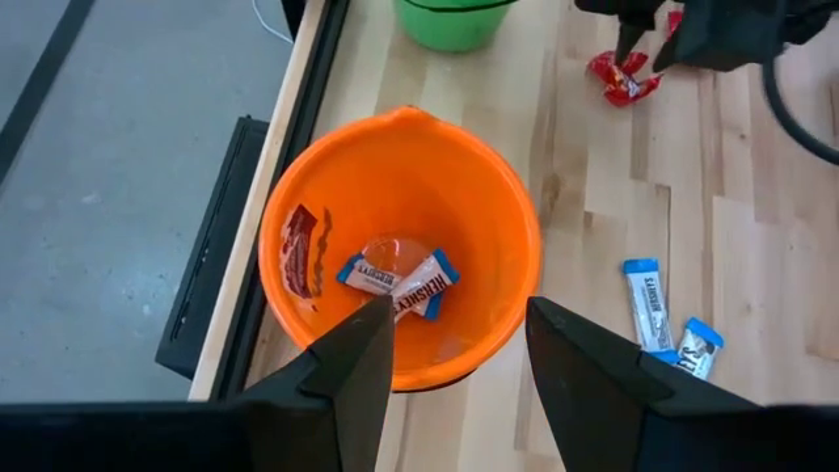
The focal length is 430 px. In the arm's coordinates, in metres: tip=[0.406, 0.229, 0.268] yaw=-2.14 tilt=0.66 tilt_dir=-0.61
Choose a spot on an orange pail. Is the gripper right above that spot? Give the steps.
Orange pail: at (397, 177)
Going straight down, the gripper lands at: (431, 351)
Gap right in the picture ≈ -0.025 m
Gap up in the picture ≈ 0.128 m
Picture right, in the arm's axes = (cos(yaw), sin(yaw)) = (cos(-2.14), sin(-2.14)) = (-0.539, -0.842)
Picture up, in the arm's axes = (-sin(yaw), cos(yaw)) = (0.842, -0.539)
Move = gap right × picture right + gap up × picture up = -0.025 × (-0.539, -0.842) + 0.128 × (0.842, -0.539) = (0.121, -0.048) m
Target = tip + move = (0.406, 0.229) + (0.121, -0.048) = (0.527, 0.181) m
Length of the move = √(0.121² + (-0.048)²) = 0.130 m
Lined up (within 0.02 m)? 0.130 ≥ 0.02, so no
